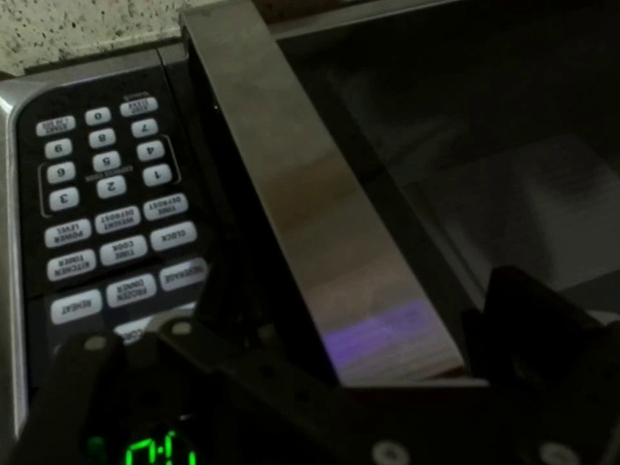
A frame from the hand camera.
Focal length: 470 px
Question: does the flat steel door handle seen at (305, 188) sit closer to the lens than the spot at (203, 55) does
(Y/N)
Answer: Y

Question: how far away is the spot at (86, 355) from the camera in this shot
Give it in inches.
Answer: About 3.9 in.

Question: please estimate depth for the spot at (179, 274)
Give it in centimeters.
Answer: Looks like 16.6 cm.

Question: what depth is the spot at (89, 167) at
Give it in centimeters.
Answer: Roughly 19.2 cm.

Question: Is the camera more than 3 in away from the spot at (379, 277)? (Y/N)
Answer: Y

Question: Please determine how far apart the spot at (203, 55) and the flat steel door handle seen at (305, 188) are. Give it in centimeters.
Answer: About 7.5 cm, straight-line.

